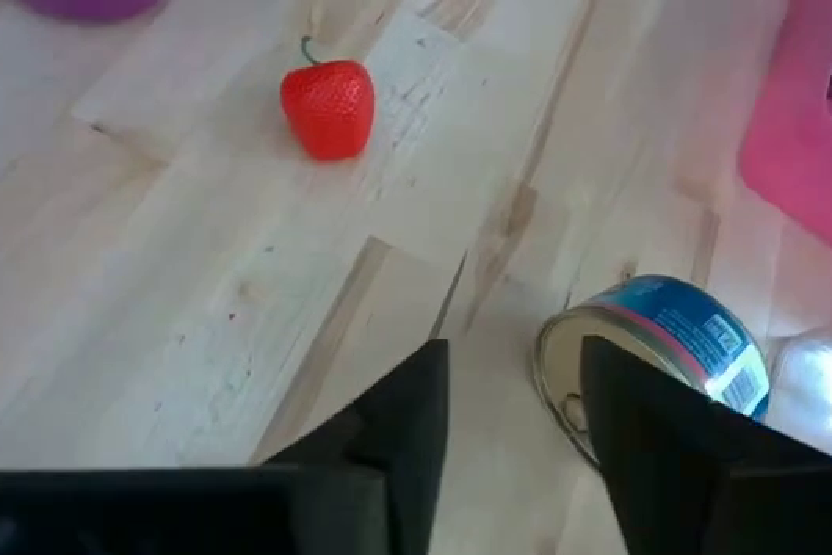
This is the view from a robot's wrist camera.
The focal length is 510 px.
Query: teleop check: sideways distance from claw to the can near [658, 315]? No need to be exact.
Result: 5 cm to the right.
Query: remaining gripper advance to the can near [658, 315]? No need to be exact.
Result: About 7 cm.
